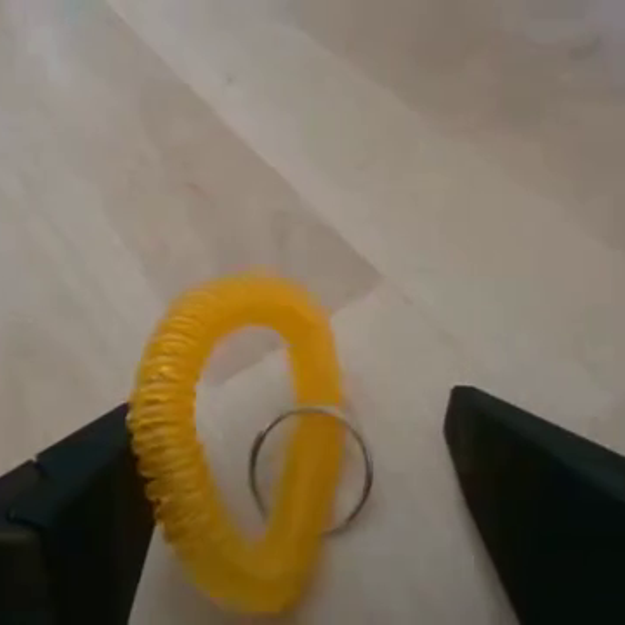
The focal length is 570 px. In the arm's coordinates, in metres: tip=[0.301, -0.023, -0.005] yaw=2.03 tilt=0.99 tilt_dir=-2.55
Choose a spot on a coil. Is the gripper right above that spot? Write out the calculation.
Coil: at (151, 455)
Going straight down, the gripper lands at: (310, 422)
Error right in the picture: about -0.021 m
Error up in the picture: about -0.016 m
Picture right, in the arm's axes = (cos(yaw), sin(yaw)) = (cos(2.03), sin(2.03)) = (-0.443, 0.896)
Picture up, in the arm's axes = (-sin(yaw), cos(yaw)) = (-0.896, -0.443)
Move = error right * picture right + error up * picture up = -0.021 * (-0.443, 0.896) + (-0.016) * (-0.896, -0.443) = (0.024, -0.012) m
Target = tip + move = (0.301, -0.023) + (0.024, -0.012) = (0.325, -0.035) m
Length of the move = sqrt(0.024^2 + (-0.012)^2) = 0.027 m
Lined up (within 0.02 m)? 0.027 >= 0.02, so no
